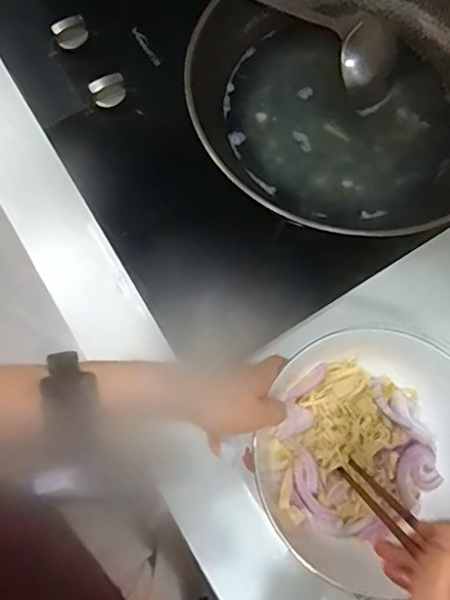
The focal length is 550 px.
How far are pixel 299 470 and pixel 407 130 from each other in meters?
0.345

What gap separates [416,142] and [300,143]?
0.116 metres

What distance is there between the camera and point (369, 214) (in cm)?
52.0

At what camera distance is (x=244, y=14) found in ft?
1.769

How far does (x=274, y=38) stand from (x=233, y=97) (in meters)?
0.084

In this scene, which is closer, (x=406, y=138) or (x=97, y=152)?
(x=406, y=138)

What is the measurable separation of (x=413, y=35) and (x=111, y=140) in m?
0.345

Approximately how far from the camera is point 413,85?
0.552 m

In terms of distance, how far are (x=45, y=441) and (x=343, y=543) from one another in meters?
0.280

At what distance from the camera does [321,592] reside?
0.515 meters

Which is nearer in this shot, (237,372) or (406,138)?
(237,372)

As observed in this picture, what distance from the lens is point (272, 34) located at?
1.828 ft

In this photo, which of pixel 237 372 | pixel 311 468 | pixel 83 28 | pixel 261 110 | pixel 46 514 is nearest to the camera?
pixel 46 514

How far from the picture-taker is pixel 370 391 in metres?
0.517

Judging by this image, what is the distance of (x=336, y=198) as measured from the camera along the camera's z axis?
1.729ft

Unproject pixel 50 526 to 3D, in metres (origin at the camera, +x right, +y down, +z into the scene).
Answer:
(-0.106, 0.137, 0.344)

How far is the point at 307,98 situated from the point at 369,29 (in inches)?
3.37

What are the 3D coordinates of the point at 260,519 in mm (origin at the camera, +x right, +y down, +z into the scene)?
(33, 202, 526)

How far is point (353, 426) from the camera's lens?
49.6 cm

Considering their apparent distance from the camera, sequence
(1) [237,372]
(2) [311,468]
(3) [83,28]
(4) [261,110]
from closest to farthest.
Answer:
(1) [237,372], (2) [311,468], (4) [261,110], (3) [83,28]

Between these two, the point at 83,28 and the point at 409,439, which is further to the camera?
the point at 83,28

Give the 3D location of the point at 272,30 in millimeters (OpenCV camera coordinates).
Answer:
(50, -284, 556)

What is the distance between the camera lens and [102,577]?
365 millimetres
